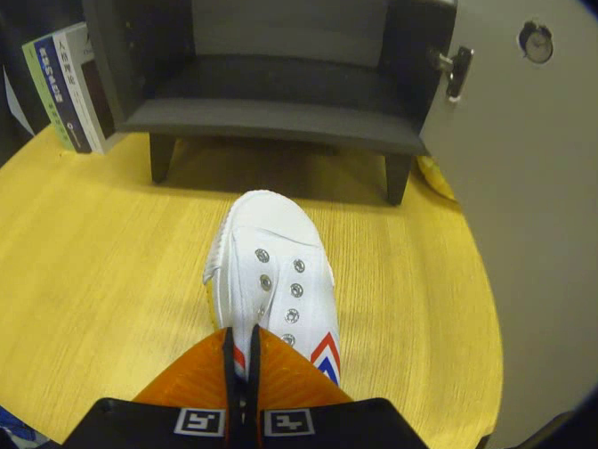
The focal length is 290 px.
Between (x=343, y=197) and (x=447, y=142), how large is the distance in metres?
0.190

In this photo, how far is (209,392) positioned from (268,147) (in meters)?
0.431

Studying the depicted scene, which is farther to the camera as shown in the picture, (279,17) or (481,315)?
(279,17)

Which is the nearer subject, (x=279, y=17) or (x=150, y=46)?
(x=150, y=46)

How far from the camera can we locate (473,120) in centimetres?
17.8

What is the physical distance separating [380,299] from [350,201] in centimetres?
15.9

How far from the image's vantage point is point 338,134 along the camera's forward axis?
27.9cm

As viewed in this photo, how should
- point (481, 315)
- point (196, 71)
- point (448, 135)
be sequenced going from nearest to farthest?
point (448, 135) < point (481, 315) < point (196, 71)

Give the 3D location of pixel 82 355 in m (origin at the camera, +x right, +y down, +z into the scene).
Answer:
(-0.215, 0.161, 0.211)

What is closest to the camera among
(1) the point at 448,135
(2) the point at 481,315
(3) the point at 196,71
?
(1) the point at 448,135

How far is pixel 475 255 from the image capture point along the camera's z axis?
1.174 feet

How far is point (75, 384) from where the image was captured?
187 mm

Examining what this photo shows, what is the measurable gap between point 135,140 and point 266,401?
1.667 ft

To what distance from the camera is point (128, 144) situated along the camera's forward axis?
1.397ft

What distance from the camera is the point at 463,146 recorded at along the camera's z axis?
200 millimetres

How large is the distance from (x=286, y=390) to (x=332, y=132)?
26.0cm

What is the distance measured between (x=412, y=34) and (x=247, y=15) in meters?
0.300

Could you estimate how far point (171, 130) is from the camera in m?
0.275

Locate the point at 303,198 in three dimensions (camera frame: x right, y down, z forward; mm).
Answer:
(7, -40, 391)

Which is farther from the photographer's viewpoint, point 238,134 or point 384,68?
point 384,68

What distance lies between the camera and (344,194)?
15.80 inches

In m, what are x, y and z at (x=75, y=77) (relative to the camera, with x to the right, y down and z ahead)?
(-0.302, -0.242, 0.267)

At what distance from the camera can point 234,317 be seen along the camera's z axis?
5.58 inches
